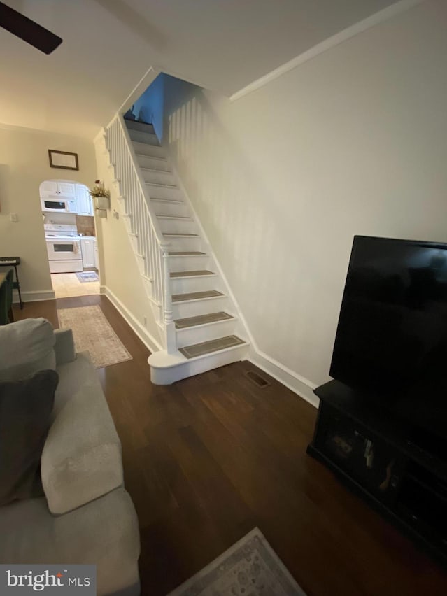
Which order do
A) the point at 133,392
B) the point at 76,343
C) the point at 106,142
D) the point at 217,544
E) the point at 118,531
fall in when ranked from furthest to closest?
the point at 106,142 > the point at 76,343 > the point at 133,392 > the point at 217,544 > the point at 118,531

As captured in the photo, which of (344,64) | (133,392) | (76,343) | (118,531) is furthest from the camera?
(76,343)

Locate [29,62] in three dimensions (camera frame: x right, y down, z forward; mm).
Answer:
(-1551, -1874, 2049)

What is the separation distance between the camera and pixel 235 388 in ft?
7.57

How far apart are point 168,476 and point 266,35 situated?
2746 millimetres

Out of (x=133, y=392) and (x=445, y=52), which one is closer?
(x=445, y=52)

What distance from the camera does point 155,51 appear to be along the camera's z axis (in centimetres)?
186

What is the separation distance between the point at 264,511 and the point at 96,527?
35.3 inches

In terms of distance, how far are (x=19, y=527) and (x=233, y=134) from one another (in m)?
3.03

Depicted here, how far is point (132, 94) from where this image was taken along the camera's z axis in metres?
2.55

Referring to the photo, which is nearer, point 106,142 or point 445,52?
point 445,52

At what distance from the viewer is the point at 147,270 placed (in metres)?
2.74

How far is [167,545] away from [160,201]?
3209mm

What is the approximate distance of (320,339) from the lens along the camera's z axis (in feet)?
6.71

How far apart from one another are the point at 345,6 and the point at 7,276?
3.28m

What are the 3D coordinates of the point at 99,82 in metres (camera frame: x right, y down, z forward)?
(-1.13, -1.97, 2.35)

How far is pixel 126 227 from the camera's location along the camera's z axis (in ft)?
10.4

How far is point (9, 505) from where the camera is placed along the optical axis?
0.89 meters

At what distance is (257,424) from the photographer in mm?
1919

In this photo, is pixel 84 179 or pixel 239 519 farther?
pixel 84 179

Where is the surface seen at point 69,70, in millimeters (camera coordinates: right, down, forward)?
(-1286, -1899, 2147)

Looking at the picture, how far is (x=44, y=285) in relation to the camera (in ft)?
14.2

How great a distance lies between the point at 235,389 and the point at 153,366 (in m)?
0.75
